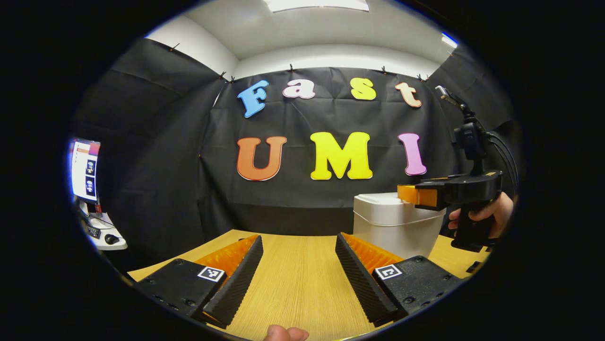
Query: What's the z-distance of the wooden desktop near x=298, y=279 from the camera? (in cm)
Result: 33.0 centimetres
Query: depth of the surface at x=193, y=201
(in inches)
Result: 27.3 inches
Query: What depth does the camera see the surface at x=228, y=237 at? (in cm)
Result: 59.9 centimetres
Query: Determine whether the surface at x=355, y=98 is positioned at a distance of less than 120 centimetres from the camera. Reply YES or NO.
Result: YES
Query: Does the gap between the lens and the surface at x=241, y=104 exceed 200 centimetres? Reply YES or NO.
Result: NO
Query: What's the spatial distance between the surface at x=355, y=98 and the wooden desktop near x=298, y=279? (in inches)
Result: 42.6 inches
